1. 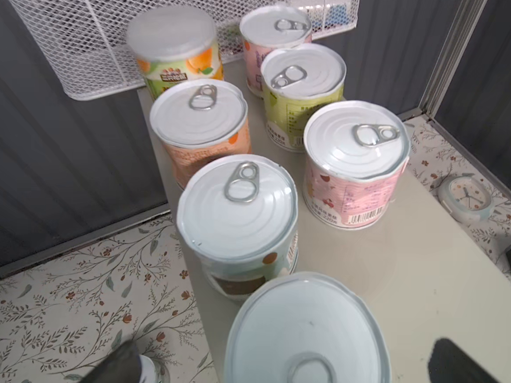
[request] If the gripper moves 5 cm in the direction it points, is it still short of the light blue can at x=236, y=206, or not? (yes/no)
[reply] Yes.
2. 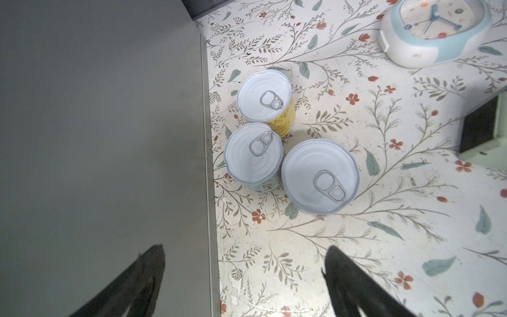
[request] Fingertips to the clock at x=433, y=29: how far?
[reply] 33.0 cm.
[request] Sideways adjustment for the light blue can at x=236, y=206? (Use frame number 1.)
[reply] Left 2.8 cm.
